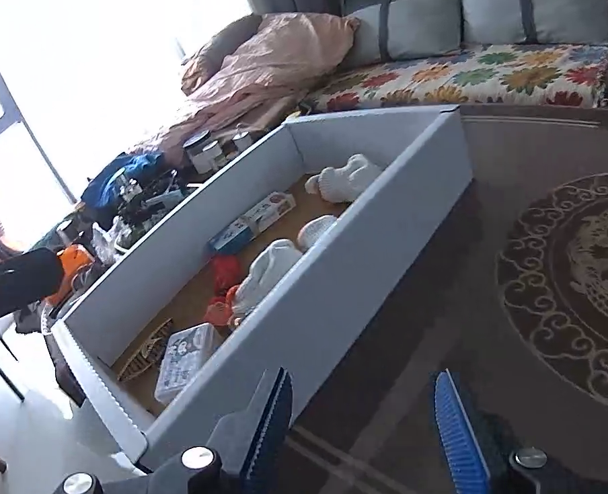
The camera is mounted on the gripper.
Now find how far the point at <370, 7> is from the point at <315, 435>. -> Measured in 3D, the distance from the point at <315, 435> to the point at <370, 7> is 162.7 centimetres.
What's the depth of the point at <370, 7> in this frame? -> The image puts the point at <370, 7> at a depth of 146.6 centimetres.
Report the point-to-point distance between the point at <344, 293> and the point at <321, 464>. -> In the real scene, the point at <344, 293> and the point at <321, 464> are separated by 14.9 centimetres, point to point.
From where this photo was taken, how far away is the point at <380, 317>? -> The distance between the camera and the point at <380, 317> comes out to 39.1 centimetres.
Okay, the point at <321, 464> versus the point at <344, 293>: which one's closer to the camera? -> Measured from the camera, the closer of the point at <321, 464> and the point at <344, 293> is the point at <321, 464>.
At what distance from the camera does the point at <586, 213> appear? -> The range from the camera to the point at <586, 213> is 37.2 centimetres.
Find the depth of the point at <315, 435>. -> The z-distance from the camera to the point at <315, 435> is 31.7 centimetres.
